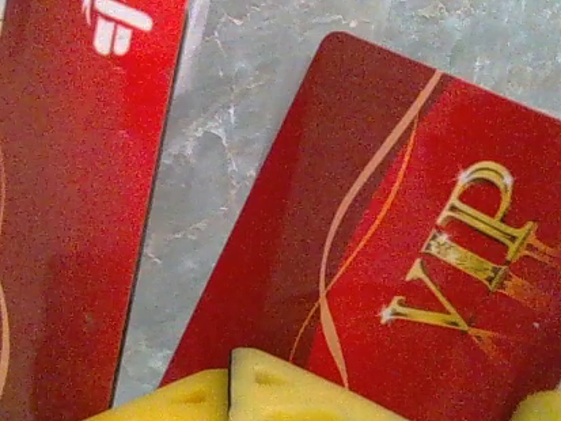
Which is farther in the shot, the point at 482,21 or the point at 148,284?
the point at 482,21

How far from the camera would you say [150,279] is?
14.9 centimetres

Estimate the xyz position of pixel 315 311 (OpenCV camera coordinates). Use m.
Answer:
(0.006, 0.017, 0.090)

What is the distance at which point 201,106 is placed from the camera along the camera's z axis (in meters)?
0.146

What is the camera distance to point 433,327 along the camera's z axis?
88 mm

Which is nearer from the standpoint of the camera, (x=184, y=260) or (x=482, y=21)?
(x=184, y=260)

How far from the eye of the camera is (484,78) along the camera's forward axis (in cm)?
28.4

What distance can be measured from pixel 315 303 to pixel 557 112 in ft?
1.205

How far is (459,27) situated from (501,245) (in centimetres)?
19.1

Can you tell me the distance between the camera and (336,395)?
0.077 metres

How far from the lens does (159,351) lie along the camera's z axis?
0.524ft

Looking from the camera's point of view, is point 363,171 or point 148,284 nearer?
point 363,171

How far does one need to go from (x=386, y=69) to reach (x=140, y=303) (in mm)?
97

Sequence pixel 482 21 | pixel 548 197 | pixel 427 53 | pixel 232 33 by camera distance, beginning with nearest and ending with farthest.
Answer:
pixel 548 197, pixel 232 33, pixel 427 53, pixel 482 21

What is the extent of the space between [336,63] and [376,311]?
4.1 centimetres

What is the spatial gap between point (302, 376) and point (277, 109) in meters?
0.104

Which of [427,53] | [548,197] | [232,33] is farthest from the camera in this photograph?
[427,53]

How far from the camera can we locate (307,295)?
0.296ft

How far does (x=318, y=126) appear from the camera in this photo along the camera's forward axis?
0.290 feet

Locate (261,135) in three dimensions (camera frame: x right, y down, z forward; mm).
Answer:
(-6, -24, 167)

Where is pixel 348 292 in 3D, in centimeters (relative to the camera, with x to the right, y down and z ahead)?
(1.1, 1.3, 8.9)

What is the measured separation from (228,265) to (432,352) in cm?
3.5

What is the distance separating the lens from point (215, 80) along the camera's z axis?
0.146 meters
